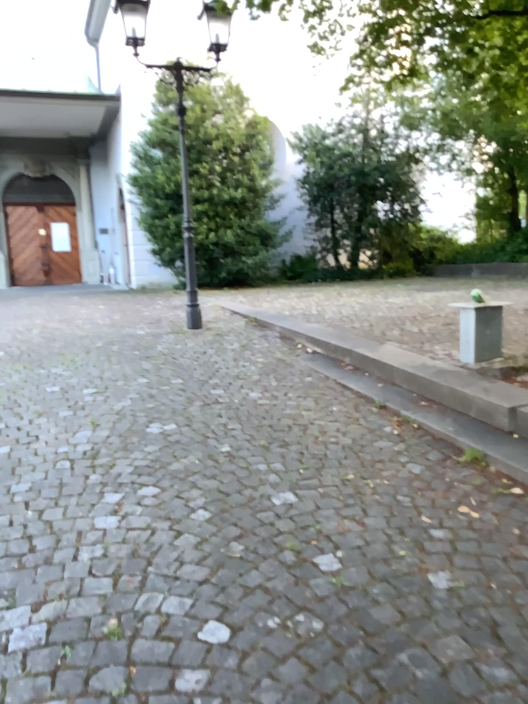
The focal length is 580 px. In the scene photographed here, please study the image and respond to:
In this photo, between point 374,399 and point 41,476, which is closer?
point 41,476

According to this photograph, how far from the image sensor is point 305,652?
1676 mm

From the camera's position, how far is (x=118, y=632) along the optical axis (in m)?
1.77

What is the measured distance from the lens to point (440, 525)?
2.38 metres

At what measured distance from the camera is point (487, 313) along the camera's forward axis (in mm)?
4160

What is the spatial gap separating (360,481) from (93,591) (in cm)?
136

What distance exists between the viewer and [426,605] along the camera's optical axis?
1.88m

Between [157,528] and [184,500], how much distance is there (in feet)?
0.84

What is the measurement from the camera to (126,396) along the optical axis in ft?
14.1

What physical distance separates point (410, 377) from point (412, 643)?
2.62 m

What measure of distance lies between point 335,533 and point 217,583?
1.84 feet

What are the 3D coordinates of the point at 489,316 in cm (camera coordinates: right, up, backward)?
(163, 20, -416)

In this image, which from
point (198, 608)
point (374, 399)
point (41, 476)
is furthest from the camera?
point (374, 399)

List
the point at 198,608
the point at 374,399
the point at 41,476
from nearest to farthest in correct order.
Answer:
the point at 198,608, the point at 41,476, the point at 374,399

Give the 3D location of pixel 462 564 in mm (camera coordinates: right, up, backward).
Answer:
(724, -799, -2105)

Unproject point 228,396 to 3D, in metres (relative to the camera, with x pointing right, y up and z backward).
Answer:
(-0.26, -0.38, -4.27)

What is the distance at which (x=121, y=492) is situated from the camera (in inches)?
107

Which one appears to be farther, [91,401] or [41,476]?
[91,401]

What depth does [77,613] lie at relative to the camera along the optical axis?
187cm

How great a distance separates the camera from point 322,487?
2.76 meters

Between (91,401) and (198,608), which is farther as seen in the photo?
(91,401)

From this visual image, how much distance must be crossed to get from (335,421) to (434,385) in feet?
2.41

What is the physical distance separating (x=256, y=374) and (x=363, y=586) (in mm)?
3016
